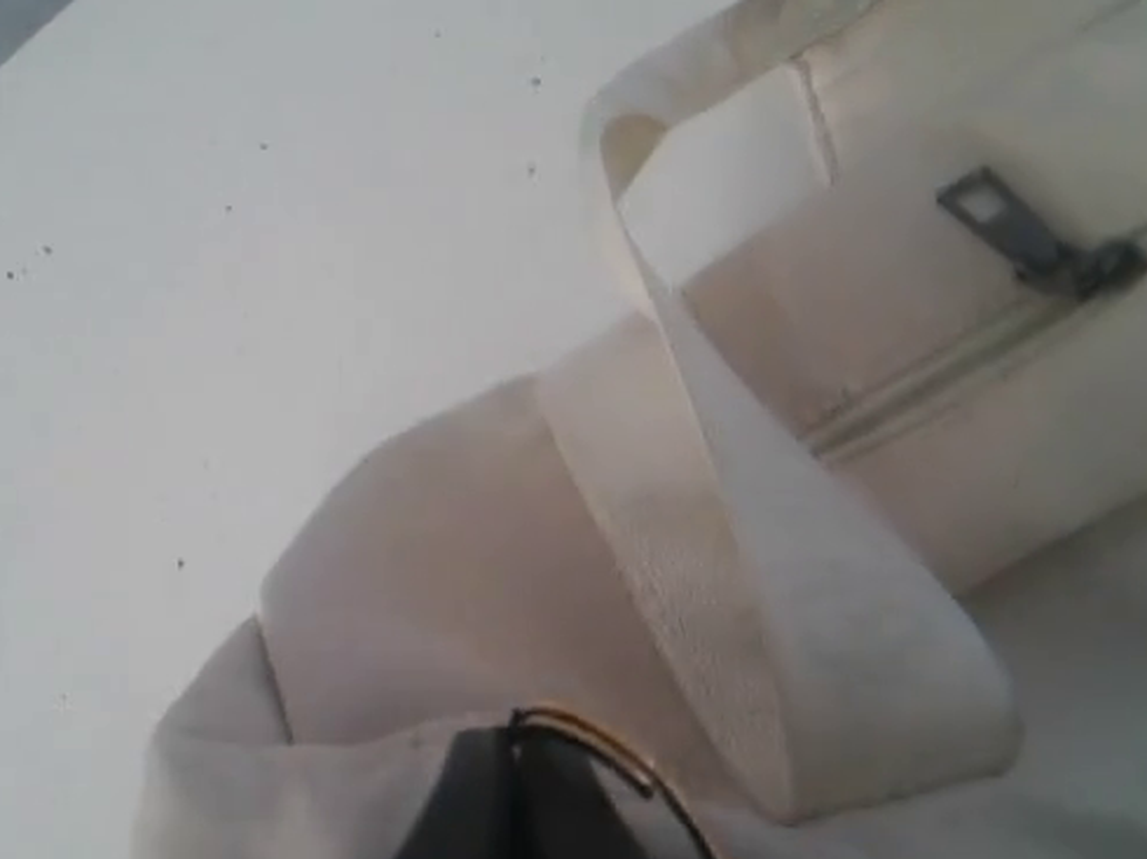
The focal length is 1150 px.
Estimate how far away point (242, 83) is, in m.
0.38
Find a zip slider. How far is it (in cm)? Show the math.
Position in the image: (979, 200)
Opposite edges: (940, 192), (1125, 287)
Size in the image = √((1125 − 940)² + (287 − 192)²) = 208 px
True size ≈ 3.8 cm
Distance = focal length × true size ÷ size in the image = 1150 × 3.8 ÷ 208 = 21.0 cm
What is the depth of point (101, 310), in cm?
38.6
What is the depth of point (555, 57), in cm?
33.4
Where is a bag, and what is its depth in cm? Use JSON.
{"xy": [996, 328], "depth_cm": 21.1}
